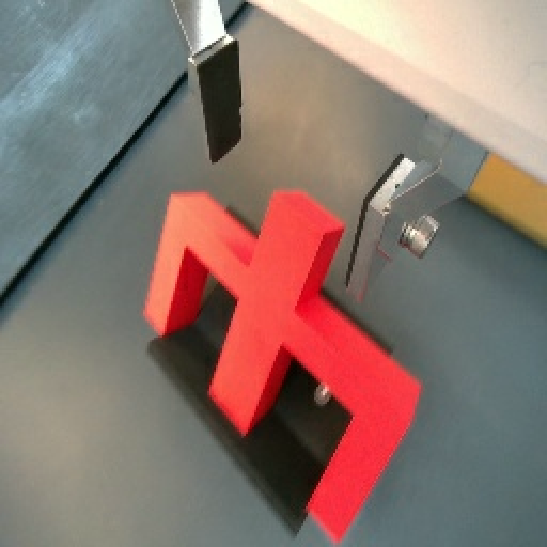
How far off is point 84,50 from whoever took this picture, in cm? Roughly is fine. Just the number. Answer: 29
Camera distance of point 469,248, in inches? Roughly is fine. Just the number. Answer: 9
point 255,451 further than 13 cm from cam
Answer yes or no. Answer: yes
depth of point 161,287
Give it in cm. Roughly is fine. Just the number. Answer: 21
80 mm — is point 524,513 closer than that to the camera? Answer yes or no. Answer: no
